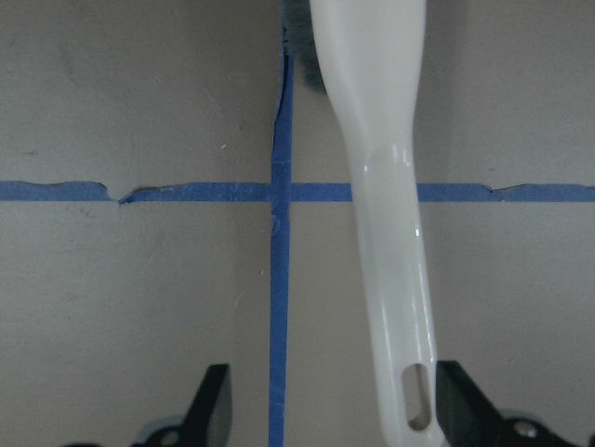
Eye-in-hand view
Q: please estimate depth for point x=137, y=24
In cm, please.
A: It's roughly 18.1 centimetres from the lens.
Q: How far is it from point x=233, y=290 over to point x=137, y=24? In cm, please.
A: About 13.5 centimetres, straight-line.
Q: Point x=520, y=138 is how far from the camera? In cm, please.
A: Maybe 21.2 centimetres.
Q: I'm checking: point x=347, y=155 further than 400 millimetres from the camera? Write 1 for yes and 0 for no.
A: 0
